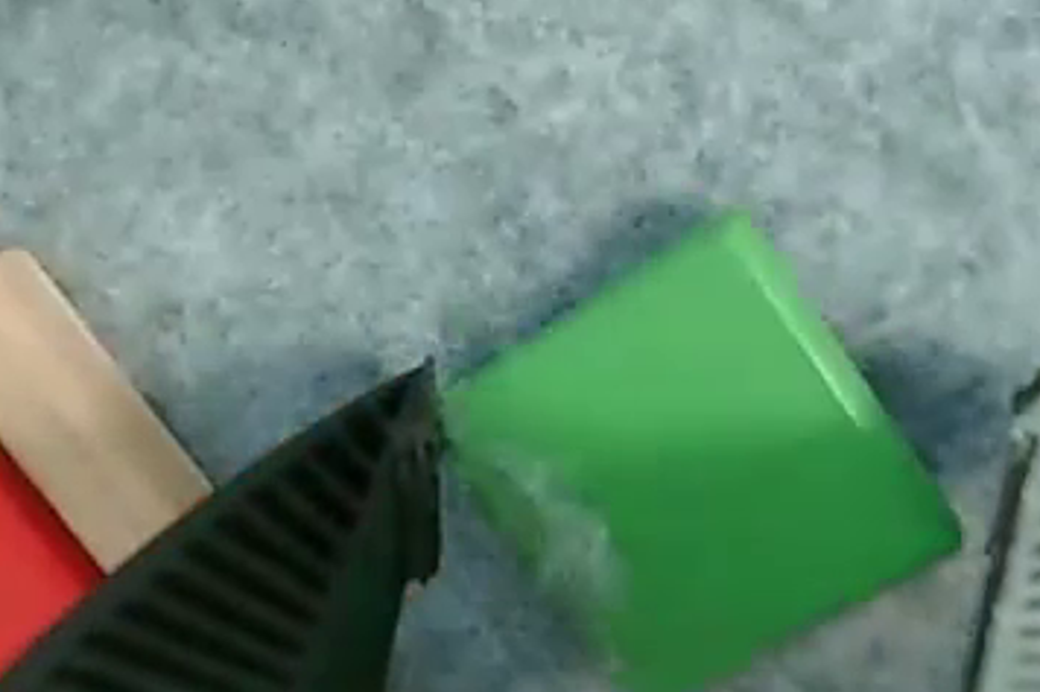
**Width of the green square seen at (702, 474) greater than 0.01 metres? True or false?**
true

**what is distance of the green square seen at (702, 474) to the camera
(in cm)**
11.6

